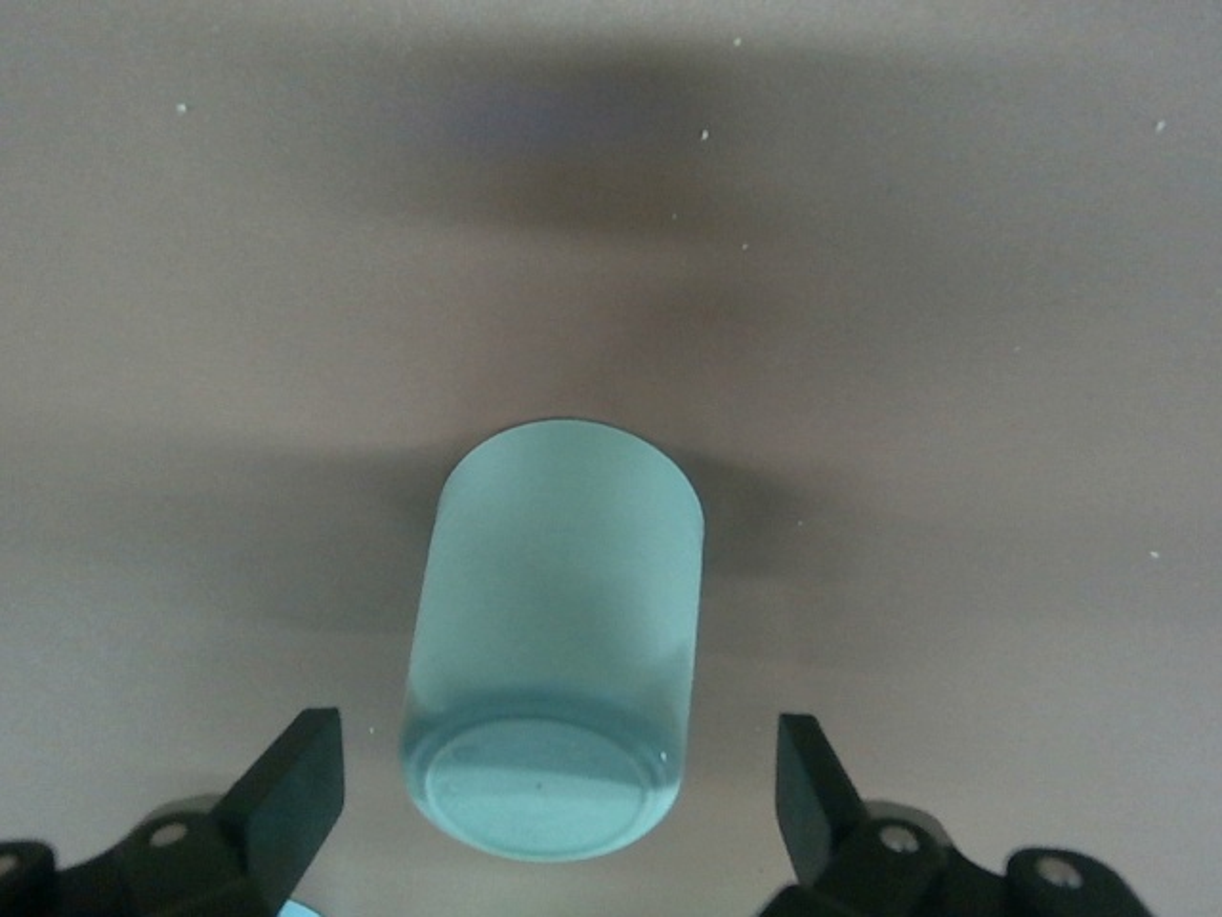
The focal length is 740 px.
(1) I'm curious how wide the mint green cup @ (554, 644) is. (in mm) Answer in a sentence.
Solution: The mint green cup @ (554, 644) is approximately 60 millimeters in width.
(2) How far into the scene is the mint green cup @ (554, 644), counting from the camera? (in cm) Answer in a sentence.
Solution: Seen from the camera, the mint green cup @ (554, 644) lies at a depth of 13.7 centimeters.
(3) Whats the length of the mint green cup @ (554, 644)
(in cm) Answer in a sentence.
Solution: The overall length of the mint green cup @ (554, 644) works out to 10.2 centimeters.
